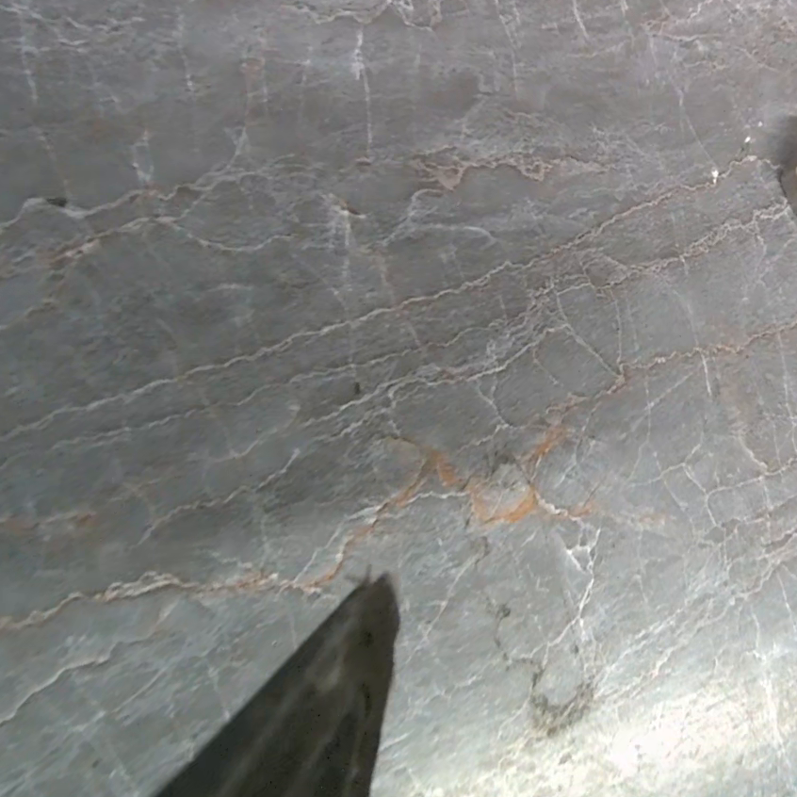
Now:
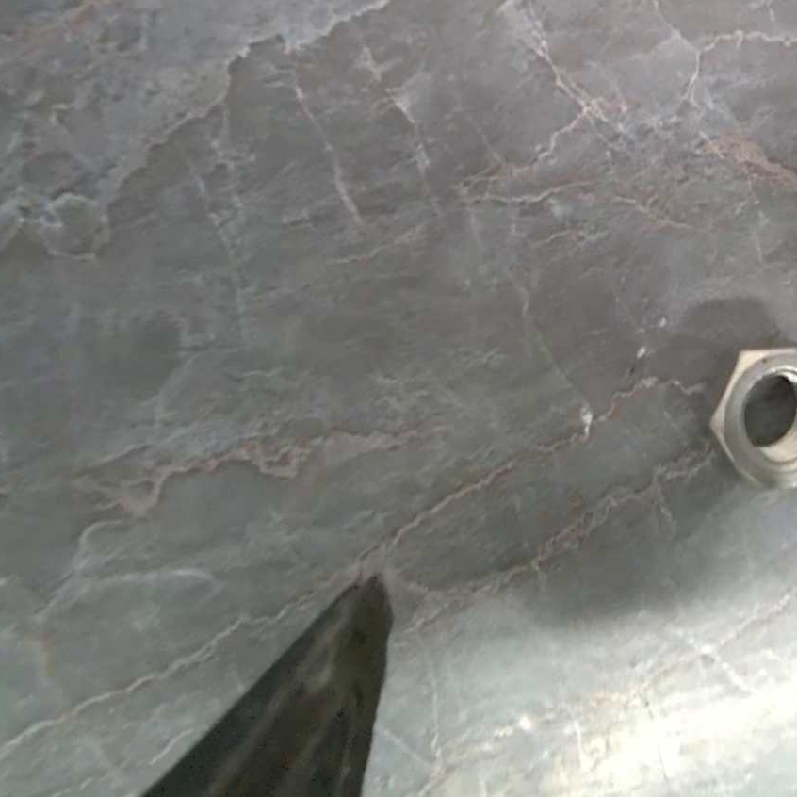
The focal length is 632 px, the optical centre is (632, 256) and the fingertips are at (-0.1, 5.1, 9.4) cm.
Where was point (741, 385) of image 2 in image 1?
out of view
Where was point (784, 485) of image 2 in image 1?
out of view
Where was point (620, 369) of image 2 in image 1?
[735, 147]
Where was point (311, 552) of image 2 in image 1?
[549, 228]
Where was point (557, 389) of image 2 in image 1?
[698, 153]
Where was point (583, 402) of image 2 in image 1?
[713, 164]
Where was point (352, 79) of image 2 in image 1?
out of view
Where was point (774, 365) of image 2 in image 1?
out of view
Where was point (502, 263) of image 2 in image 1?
[668, 73]
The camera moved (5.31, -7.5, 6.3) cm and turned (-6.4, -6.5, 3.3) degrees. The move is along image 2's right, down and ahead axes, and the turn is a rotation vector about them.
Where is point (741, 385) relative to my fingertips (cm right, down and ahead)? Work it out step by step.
Match in image 1: out of view, so can't triangulate
Depth ≈ 11.3 cm
Right of the camera = (x − centre x) × depth ÷ focal length = (741 − 632) × 11.3 ÷ 632 = 1.9 cm
Down from the camera = (y − centre y) × depth ÷ focal length = (385 − 256) × 11.3 ÷ 632 = 2.3 cm
Offset = (right, down, depth) − fingertips = (1.9, 2.3, 11.3) − (-0.1, 5.1, 9.4) = (2.0, -2.8, 1.9) cm
Between the fingers? no
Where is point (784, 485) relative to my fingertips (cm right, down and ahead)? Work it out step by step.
Match in image 1: out of view, so can't triangulate
Depth ≈ 11.9 cm
Right of the camera ≈ 2.8 cm
Down from the camera ≈ 4.0 cm
Offset = (right, down, depth) − fingertips = (2.8, 4.0, 11.9) − (-0.1, 5.1, 9.4) = (2.9, -1.1, 2.5) cm
Between the fingers? no
